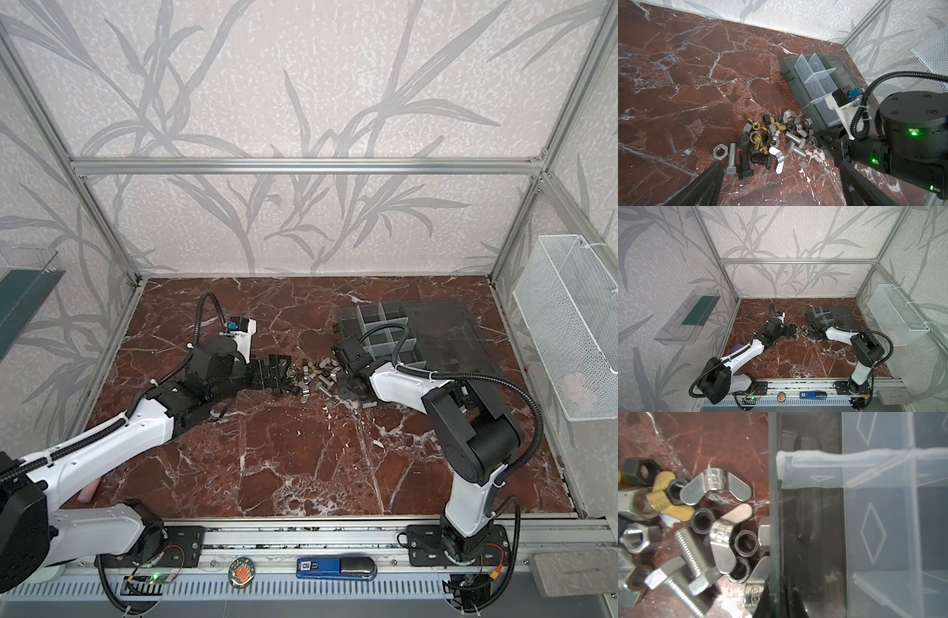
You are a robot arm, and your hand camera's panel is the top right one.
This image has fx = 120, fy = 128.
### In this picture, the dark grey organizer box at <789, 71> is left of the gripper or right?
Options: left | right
right

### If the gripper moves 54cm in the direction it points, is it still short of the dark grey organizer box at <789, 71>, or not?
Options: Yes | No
No

